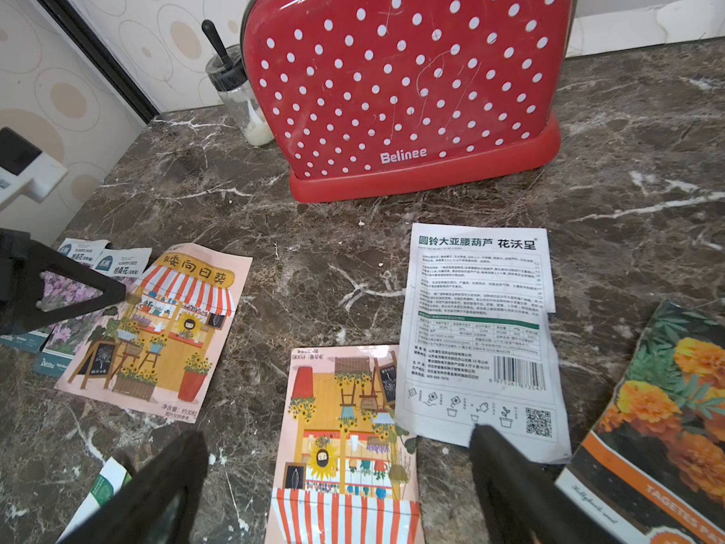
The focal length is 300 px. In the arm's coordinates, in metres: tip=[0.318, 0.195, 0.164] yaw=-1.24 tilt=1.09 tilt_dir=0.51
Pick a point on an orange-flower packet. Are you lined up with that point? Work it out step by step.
Orange-flower packet: pixel (693, 414)
Going straight down, the gripper lands at: (405, 471)
Error right in the image: about 0.171 m
Error up in the image: about 0.025 m
Image right, in the arm's axes = (cos(yaw), sin(yaw)) = (cos(-1.24), sin(-1.24)) = (0.325, -0.946)
Image up, in the arm's axes = (-sin(yaw), cos(yaw)) = (0.946, 0.325)
Move = error right * image right + error up * image up = 0.171 * (0.325, -0.946) + 0.025 * (0.946, 0.325) = (0.079, -0.154) m
Goal = tip + move = (0.318, 0.195) + (0.079, -0.154) = (0.397, 0.041) m
Distance to move = sqrt(0.079^2 + (-0.154)^2) = 0.173 m
Lined up (within 0.02 m)? 0.173 >= 0.02, so no
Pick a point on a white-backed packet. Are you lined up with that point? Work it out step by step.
White-backed packet: pixel (480, 328)
Going straight down, the gripper lands at: (405, 471)
Error right in the image: about 0.069 m
Error up in the image: about 0.088 m
Image right, in the arm's axes = (cos(yaw), sin(yaw)) = (cos(-1.24), sin(-1.24)) = (0.325, -0.946)
Image up, in the arm's axes = (-sin(yaw), cos(yaw)) = (0.946, 0.325)
Move = error right * image right + error up * image up = 0.069 * (0.325, -0.946) + 0.088 * (0.946, 0.325) = (0.106, -0.037) m
Goal = tip + move = (0.318, 0.195) + (0.106, -0.037) = (0.424, 0.158) m
Distance to move = sqrt(0.106^2 + (-0.037)^2) = 0.112 m
Lined up (within 0.02 m)? 0.112 >= 0.02, so no
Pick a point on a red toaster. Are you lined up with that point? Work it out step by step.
Red toaster: pixel (403, 93)
Going straight down, the gripper lands at: (405, 471)
Error right in the image: about 0.043 m
Error up in the image: about 0.234 m
Image right, in the arm's axes = (cos(yaw), sin(yaw)) = (cos(-1.24), sin(-1.24)) = (0.325, -0.946)
Image up, in the arm's axes = (-sin(yaw), cos(yaw)) = (0.946, 0.325)
Move = error right * image right + error up * image up = 0.043 * (0.325, -0.946) + 0.234 * (0.946, 0.325) = (0.235, 0.035) m
Goal = tip + move = (0.318, 0.195) + (0.235, 0.035) = (0.553, 0.230) m
Distance to move = sqrt(0.235^2 + 0.035^2) = 0.238 m
Lined up (within 0.02 m)? 0.238 >= 0.02, so no
